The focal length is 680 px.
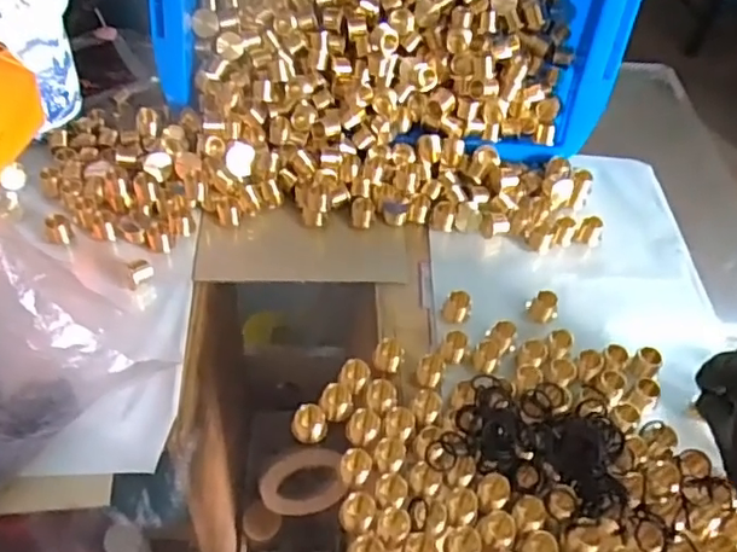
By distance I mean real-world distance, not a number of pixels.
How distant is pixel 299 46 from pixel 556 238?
261 mm

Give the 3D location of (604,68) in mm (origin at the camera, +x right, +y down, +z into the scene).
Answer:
(181, -159, 523)

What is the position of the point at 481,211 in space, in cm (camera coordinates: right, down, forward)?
(8.8, -5.0, 53.3)

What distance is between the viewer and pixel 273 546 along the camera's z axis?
2.432 feet

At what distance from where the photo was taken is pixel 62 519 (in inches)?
29.46

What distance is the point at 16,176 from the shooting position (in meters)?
0.527

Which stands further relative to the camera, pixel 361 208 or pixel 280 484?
pixel 280 484

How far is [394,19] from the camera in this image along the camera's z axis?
0.551 m

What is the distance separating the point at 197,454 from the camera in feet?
1.572

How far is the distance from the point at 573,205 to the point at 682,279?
10.2 cm

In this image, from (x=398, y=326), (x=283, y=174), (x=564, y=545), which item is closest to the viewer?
(x=564, y=545)

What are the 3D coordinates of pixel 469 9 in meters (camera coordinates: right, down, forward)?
(0.083, -0.220, 0.559)

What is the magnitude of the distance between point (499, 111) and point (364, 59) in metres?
0.120

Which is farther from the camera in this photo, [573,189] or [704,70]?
[704,70]

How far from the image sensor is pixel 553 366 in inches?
17.75

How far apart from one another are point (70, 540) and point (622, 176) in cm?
69.8

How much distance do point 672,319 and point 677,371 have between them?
0.161ft

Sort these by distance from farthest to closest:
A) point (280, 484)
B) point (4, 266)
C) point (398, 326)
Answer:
1. point (280, 484)
2. point (398, 326)
3. point (4, 266)

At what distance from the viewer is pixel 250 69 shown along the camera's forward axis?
557 mm

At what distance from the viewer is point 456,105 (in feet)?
1.821

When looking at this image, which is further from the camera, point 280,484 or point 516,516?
point 280,484

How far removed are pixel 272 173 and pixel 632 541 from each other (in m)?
0.353

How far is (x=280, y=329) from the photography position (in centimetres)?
88.4
